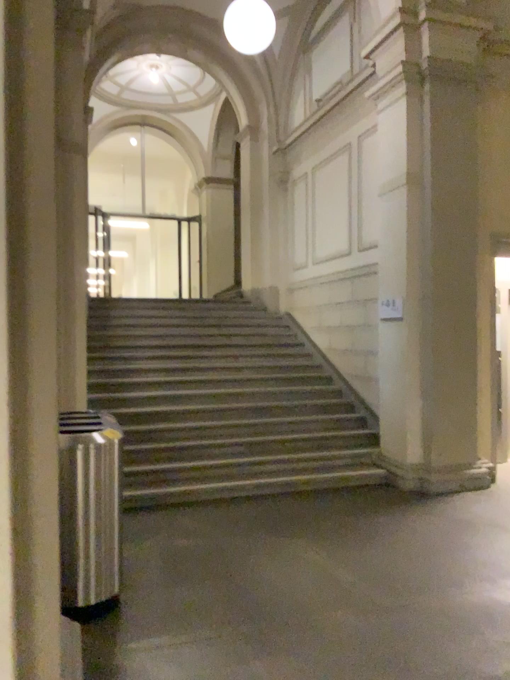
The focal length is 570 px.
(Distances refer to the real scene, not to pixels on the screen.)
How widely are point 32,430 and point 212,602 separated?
1812 mm

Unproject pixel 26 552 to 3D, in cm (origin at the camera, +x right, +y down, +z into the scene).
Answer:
(-84, 79, 209)

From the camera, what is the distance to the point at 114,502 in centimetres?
326

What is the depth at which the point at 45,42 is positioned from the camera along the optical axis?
2.08m

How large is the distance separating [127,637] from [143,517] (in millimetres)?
1981

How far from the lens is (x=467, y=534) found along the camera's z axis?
4.43 meters

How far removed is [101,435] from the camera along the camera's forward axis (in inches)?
127

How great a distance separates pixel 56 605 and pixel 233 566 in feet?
6.22

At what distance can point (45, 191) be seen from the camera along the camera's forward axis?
2.08 metres

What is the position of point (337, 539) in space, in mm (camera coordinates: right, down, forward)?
(616, 1524, 4320)

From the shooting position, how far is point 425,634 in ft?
9.69

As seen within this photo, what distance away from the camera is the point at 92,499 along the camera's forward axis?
311 cm

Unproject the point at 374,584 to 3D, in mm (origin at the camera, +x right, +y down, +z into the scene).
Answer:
(734, 1527, 3535)

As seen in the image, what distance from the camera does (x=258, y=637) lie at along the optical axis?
2.92 meters

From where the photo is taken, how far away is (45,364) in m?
2.08

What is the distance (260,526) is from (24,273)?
10.7 ft
